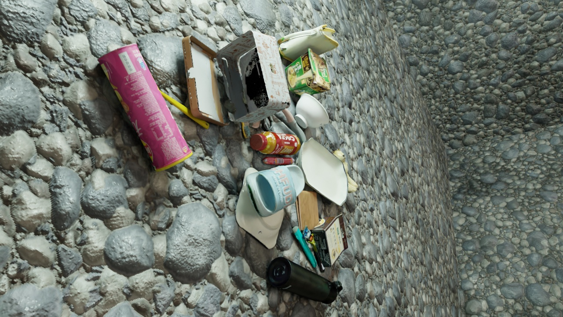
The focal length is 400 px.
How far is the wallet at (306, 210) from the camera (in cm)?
114.5
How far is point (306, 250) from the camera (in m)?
1.084
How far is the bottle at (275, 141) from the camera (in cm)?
104.3
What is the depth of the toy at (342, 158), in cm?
137.1
